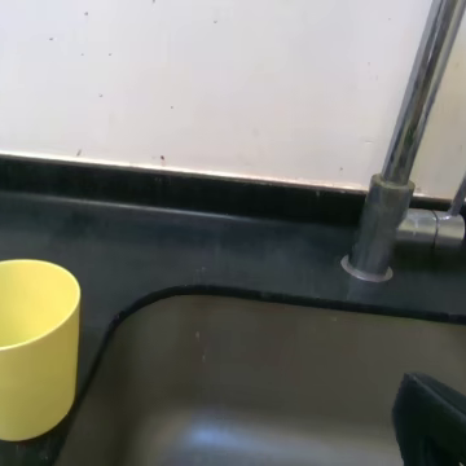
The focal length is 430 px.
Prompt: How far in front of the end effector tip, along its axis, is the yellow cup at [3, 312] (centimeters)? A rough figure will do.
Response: About 14 cm, forward only.

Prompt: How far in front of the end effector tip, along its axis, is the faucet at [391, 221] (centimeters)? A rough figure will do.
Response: About 28 cm, forward only.

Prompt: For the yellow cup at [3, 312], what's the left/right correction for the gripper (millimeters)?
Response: 120 mm to the left, roughly.

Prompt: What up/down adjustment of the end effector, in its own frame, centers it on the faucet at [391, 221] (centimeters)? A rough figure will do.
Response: Move the gripper 9 cm down.

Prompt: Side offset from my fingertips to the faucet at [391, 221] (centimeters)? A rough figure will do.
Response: Something like 18 cm to the right.

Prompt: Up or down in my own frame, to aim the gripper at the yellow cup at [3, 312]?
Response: It's down in the gripper's frame.

